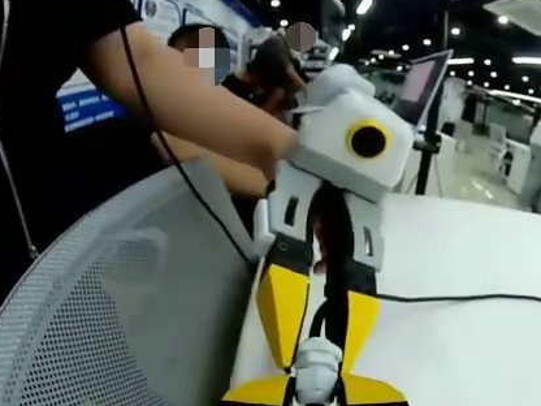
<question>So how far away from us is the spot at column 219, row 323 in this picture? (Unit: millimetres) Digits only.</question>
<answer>279</answer>
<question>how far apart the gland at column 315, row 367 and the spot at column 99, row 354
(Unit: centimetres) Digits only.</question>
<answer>15.0</answer>
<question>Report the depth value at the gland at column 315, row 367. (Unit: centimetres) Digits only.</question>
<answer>9.7</answer>
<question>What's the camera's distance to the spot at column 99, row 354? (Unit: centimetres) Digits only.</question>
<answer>14.2</answer>
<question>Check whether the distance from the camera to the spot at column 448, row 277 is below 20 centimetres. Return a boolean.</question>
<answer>false</answer>
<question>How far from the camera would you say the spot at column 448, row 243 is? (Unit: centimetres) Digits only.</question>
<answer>43.3</answer>
